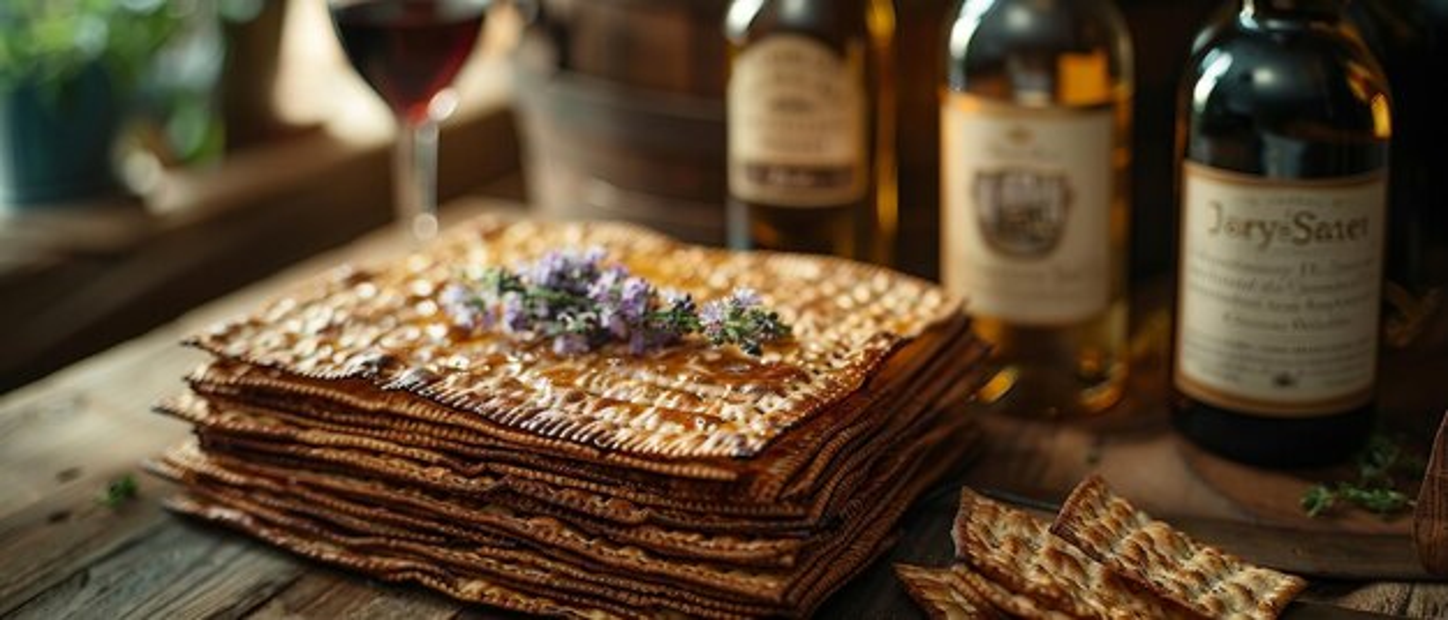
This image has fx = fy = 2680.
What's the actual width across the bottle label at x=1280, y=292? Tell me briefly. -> Edge to edge, the bottle label at x=1280, y=292 spans 7.9 centimeters.
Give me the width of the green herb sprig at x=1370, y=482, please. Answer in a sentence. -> In reality, the green herb sprig at x=1370, y=482 is 2.4 centimeters wide.
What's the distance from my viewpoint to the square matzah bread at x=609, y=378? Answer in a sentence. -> The picture puts the square matzah bread at x=609, y=378 at a depth of 86.3 centimeters.
